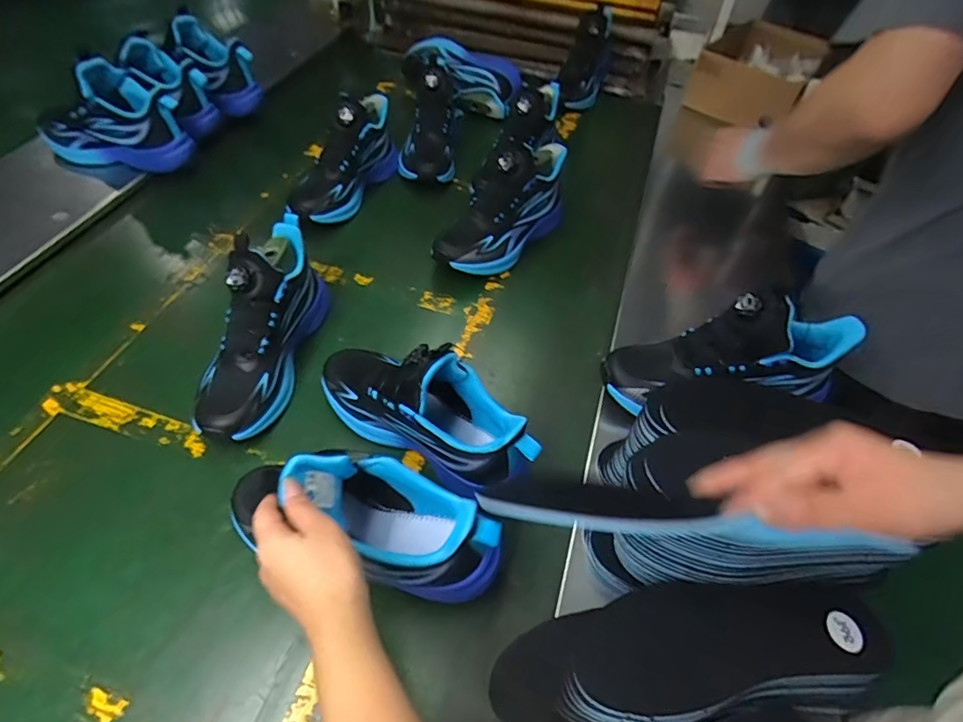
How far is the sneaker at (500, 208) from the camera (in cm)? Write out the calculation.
Opposite edges: (554, 142), (471, 275)
Actual size parallel to the image plane: about 22.9 cm
Apparent size = sqrt((554 - 471)^2 + (275 - 142)^2) = 157 px
Focal length: about 520 px
Distance from the camera = focal length * actual size / apparent size = 520 * 22.9 / 157 = 75.8 cm
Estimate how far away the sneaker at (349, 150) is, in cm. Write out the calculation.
Opposite edges: (385, 94), (320, 225)
Actual size parallel to the image plane: about 24.1 cm
Apparent size = sqrt((385 - 320)^2 + (225 - 94)^2) = 146 px
Distance from the camera = focal length * actual size / apparent size = 520 * 24.1 / 146 = 85.8 cm
